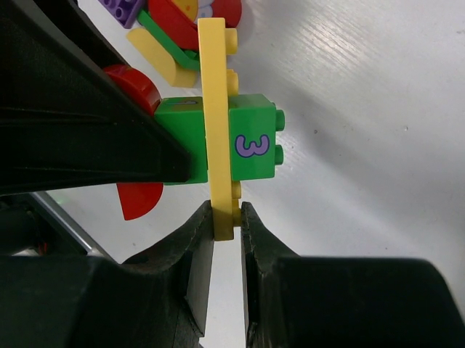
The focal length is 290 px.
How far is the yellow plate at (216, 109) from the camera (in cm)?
12.6
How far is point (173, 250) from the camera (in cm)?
8.3
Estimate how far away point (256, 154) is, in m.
0.122
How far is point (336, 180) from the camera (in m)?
0.232
